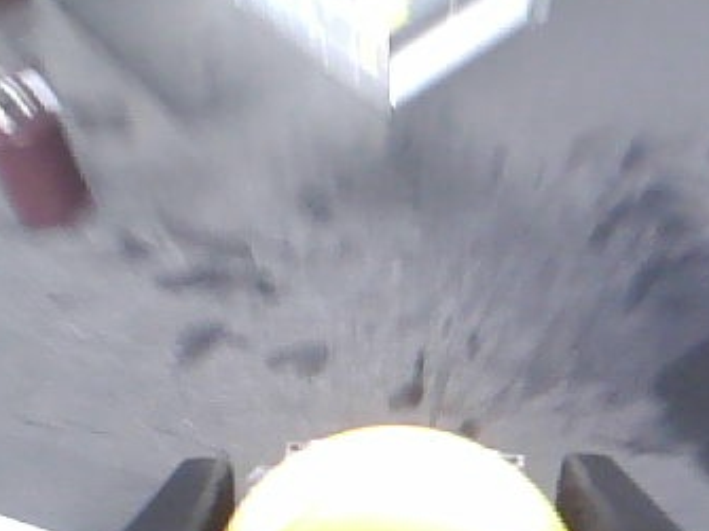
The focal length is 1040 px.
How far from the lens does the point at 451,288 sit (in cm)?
36.9

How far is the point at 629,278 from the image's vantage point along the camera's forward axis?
368 mm

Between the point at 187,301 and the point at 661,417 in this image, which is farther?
the point at 187,301

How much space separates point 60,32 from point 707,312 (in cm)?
30.7

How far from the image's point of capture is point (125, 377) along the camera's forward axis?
1.159 feet

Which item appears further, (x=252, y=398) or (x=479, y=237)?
(x=479, y=237)

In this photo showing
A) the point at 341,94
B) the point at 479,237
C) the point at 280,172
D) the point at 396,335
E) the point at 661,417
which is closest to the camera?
the point at 661,417

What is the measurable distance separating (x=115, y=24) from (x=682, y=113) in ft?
0.832

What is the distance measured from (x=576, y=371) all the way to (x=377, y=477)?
24.6 centimetres

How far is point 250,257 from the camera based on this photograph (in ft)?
1.261

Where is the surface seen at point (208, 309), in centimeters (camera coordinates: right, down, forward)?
(-5.1, 1.6, 37.0)

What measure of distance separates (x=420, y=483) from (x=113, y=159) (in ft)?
1.111

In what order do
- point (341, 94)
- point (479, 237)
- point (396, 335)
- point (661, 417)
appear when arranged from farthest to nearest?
point (341, 94), point (479, 237), point (396, 335), point (661, 417)

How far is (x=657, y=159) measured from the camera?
0.406m

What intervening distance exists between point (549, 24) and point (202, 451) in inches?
9.91

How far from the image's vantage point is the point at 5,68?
1.526ft

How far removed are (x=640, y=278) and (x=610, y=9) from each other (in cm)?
15.8

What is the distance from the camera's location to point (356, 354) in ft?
1.159

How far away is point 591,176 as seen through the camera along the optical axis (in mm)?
402

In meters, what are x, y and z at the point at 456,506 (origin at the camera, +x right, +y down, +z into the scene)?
(0.010, 0.025, 0.106)

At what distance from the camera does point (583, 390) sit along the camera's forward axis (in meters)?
0.338

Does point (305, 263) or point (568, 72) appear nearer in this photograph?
point (305, 263)

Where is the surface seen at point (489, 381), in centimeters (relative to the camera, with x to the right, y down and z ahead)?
(4.5, 3.9, 34.3)
